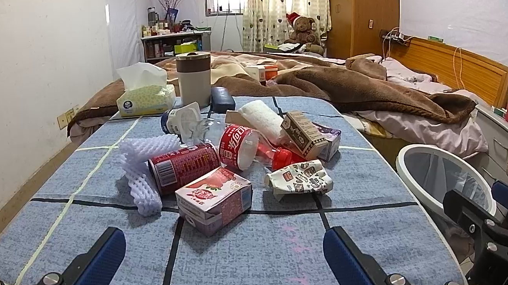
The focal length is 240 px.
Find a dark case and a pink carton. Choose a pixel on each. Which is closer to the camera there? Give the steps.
Dark case: at (221, 98), depth ≈ 55.5 cm
Pink carton: at (212, 203), depth ≈ 22.7 cm
Comparison: 22.7 < 55.5
Closer to the camera: pink carton
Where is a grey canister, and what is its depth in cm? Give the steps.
Position in the image: (192, 79)
Edges: (178, 80), (210, 80)
Size in the image = 210 - 178 = 32 px
Actual size ≈ 7.7 cm
Distance = focal length * actual size / size in the image = 240 * 7.7 / 32 = 57.8 cm
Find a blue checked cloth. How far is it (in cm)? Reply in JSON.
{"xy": [227, 264], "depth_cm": 20.4}
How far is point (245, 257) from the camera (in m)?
0.210
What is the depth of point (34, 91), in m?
1.016
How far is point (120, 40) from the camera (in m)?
1.874
